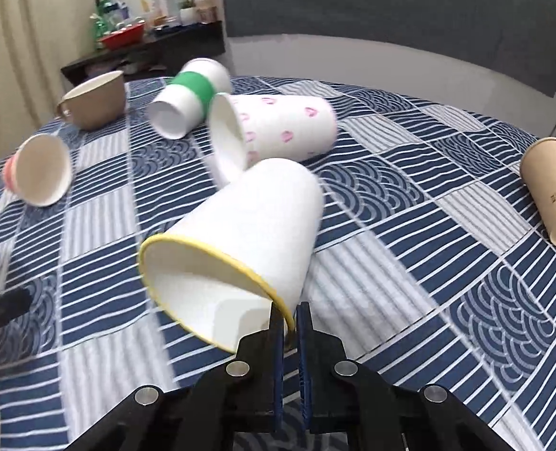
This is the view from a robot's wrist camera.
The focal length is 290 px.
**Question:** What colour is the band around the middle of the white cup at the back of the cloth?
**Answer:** The band is green.

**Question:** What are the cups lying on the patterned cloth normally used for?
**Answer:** Holding drinks

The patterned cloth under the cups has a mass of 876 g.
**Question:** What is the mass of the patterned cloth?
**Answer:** 876 g

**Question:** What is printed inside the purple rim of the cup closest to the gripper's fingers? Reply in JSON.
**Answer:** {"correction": "The rim of that cup is yellow, not purple.", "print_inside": "none visible, the inside looks plain white"}

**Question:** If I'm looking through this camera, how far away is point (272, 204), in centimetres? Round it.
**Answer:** 13

